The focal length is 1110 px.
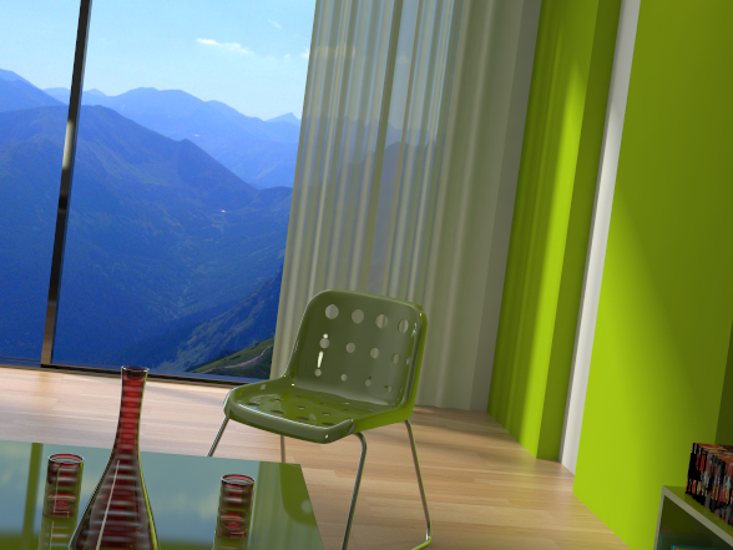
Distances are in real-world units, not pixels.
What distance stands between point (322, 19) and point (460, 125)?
33.5 inches

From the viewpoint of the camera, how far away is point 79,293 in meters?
11.5

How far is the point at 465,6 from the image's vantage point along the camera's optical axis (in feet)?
17.7

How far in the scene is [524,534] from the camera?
379cm

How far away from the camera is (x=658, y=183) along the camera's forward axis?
386 centimetres

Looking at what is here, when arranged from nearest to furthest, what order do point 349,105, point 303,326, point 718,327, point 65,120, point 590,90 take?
1. point 718,327
2. point 303,326
3. point 590,90
4. point 349,105
5. point 65,120

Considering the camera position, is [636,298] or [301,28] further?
[301,28]

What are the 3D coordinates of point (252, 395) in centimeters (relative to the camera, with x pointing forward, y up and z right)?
(346, -37, -35)

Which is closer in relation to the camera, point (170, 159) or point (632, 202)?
point (632, 202)

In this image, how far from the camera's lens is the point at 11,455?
2793mm

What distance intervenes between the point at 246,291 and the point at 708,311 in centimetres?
863

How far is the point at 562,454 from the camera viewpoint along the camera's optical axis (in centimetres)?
484

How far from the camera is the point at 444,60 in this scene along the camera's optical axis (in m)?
5.38

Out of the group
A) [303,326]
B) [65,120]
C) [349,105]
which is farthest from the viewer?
[65,120]

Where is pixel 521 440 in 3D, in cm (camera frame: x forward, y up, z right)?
(511, -76, 72)

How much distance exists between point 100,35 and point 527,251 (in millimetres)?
7202

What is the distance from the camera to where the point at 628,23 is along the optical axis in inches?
181

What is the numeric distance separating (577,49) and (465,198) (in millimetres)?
968

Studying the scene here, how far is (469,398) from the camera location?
18.3 feet

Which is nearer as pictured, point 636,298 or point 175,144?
point 636,298

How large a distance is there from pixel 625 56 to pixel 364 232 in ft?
5.06

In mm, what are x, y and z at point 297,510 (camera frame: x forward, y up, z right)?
(2632, -555, -162)

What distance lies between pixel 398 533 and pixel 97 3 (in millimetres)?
8795
